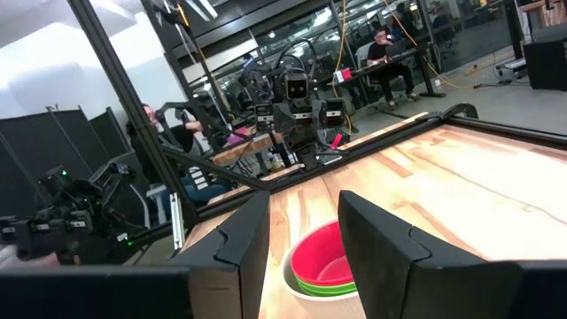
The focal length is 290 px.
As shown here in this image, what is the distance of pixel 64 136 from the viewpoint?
269.6 cm

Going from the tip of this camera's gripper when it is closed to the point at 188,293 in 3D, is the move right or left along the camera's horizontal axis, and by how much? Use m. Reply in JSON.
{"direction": "left", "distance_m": 0.022}

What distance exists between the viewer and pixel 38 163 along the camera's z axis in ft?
7.607

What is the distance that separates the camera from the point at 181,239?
0.694 metres

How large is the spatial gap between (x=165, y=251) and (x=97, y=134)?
303.6cm

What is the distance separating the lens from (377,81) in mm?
4123

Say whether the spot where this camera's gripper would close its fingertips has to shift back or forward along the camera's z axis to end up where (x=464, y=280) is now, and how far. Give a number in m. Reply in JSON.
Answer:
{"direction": "back", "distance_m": 0.063}

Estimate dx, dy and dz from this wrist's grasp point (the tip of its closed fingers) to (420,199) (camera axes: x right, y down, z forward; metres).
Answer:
(0.216, 0.050, 0.362)

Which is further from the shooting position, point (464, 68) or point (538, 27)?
point (464, 68)

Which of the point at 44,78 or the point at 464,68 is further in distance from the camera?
the point at 464,68

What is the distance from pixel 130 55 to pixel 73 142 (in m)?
1.331

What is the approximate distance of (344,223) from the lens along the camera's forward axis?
0.324 ft

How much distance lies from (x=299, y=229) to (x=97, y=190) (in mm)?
598

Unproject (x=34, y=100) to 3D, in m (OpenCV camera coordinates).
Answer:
(-2.765, -0.642, 3.207)

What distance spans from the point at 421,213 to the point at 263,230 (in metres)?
0.417

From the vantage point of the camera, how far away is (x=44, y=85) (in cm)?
323.1

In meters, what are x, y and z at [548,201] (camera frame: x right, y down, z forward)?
(0.328, 0.054, 0.353)

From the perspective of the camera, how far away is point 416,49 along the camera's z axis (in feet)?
12.544

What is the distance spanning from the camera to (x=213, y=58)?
3867 millimetres

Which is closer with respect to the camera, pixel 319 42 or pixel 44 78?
pixel 44 78

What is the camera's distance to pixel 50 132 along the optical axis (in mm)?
2577

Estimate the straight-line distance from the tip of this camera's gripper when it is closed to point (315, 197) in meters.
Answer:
0.552

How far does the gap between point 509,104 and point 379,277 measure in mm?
3585

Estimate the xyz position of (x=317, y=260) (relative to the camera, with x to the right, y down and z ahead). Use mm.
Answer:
(41, 118, 336)

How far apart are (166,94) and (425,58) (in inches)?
139.51

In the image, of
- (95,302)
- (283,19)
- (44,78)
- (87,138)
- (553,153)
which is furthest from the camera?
(283,19)

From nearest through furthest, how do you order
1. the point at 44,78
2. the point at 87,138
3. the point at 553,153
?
the point at 553,153 < the point at 87,138 < the point at 44,78
